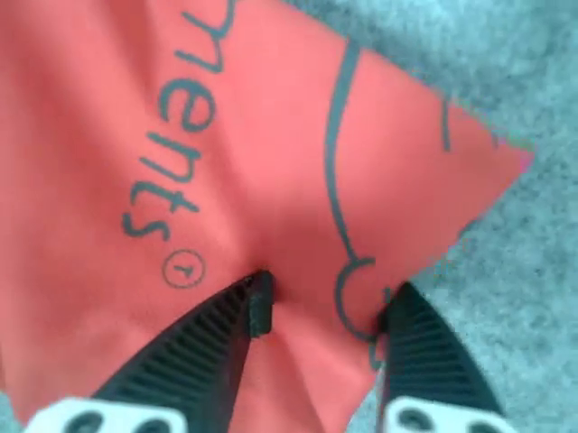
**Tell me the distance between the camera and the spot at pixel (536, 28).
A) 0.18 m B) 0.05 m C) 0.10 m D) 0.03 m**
C

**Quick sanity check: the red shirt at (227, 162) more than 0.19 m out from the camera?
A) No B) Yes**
A

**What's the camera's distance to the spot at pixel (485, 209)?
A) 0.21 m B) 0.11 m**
B

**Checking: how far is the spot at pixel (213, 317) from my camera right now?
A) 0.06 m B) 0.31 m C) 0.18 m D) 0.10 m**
D

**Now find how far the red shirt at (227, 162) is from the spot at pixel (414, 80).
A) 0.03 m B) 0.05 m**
B

